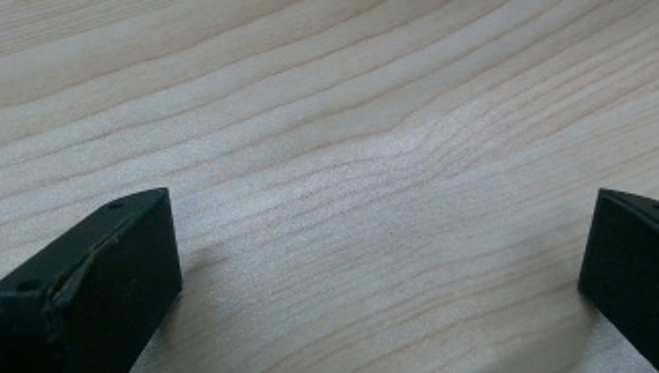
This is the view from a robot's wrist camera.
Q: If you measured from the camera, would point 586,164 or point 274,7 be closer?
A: Point 586,164, I think.
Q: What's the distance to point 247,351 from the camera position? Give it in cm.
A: Somewhere near 12 centimetres.
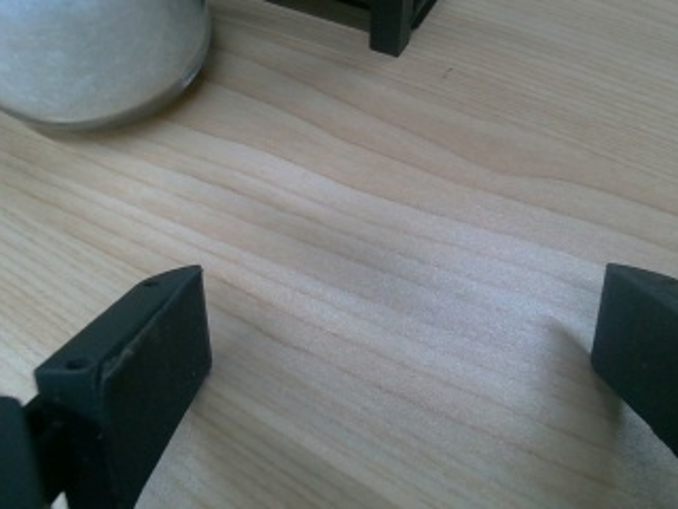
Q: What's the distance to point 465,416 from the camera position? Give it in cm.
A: Somewhere near 10 centimetres.
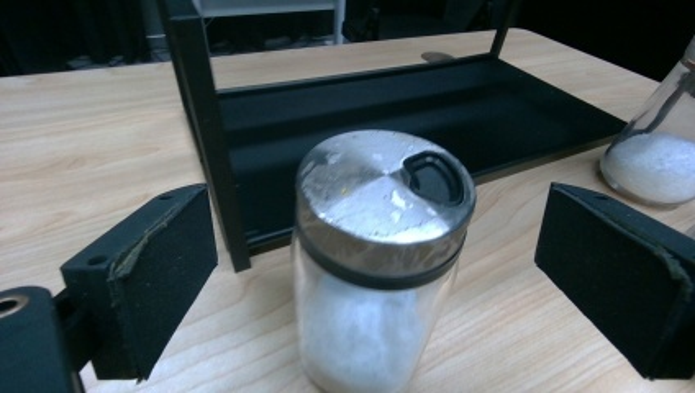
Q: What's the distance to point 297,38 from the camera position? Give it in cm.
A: Somewhere near 243 centimetres.
